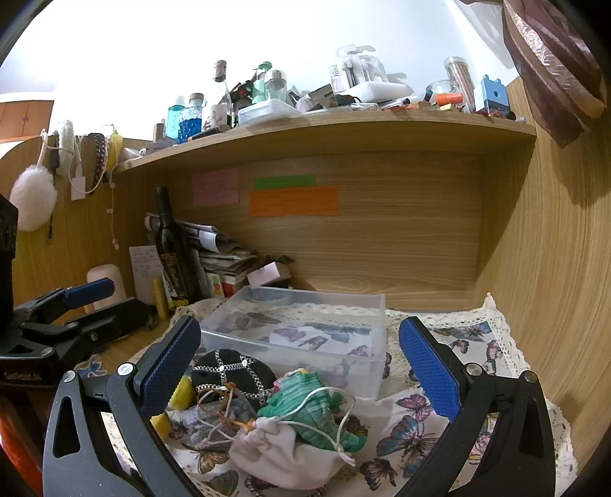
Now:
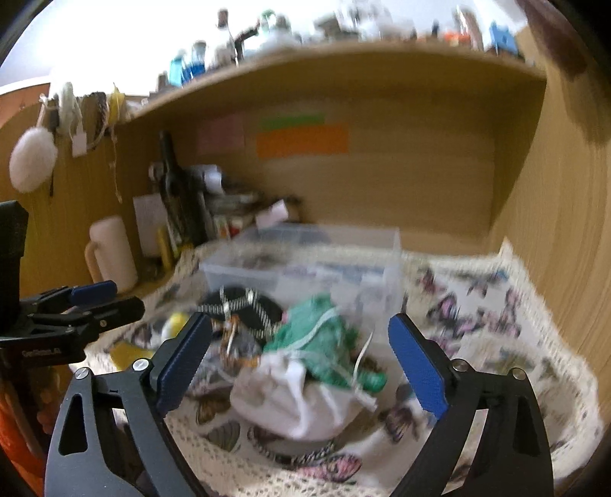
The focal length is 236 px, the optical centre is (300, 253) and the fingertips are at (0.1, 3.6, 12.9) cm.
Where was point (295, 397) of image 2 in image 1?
[286, 455]
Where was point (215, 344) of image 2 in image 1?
[213, 405]
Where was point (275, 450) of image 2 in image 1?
[269, 495]
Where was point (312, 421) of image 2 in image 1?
[301, 474]
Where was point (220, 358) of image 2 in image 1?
[219, 420]
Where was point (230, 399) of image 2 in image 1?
[229, 454]
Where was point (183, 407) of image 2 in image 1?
[186, 458]
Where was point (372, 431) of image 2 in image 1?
[354, 480]
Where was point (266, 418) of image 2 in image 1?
[262, 471]
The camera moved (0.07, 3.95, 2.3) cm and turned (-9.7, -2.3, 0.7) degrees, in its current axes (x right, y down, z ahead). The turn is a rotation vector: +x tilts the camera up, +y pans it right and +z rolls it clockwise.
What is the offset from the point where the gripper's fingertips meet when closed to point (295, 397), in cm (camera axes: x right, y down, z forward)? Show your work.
Match in image 1: (286, 455)
Lens distortion: too large to triangulate
Depth by eye: about 14.2 cm
Right of the camera: about -0.4 cm
Down from the camera: about 9.9 cm
Offset = (right, down, depth) - fingertips = (-0.4, 9.9, 14.2) - (0.1, 3.6, 12.9) = (-0.5, 6.3, 1.3) cm
If I closed now, would that point be between the fingertips? no
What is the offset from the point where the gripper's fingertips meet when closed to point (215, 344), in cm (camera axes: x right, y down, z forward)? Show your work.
Match in image 1: (213, 405)
Lens distortion: too large to triangulate
Depth by eye: about 21.0 cm
Right of the camera: about -8.4 cm
Down from the camera: about 8.9 cm
Offset = (right, down, depth) - fingertips = (-8.4, 8.9, 21.0) - (0.1, 3.6, 12.9) = (-8.5, 5.3, 8.1) cm
If I closed now, would that point be between the fingertips? no
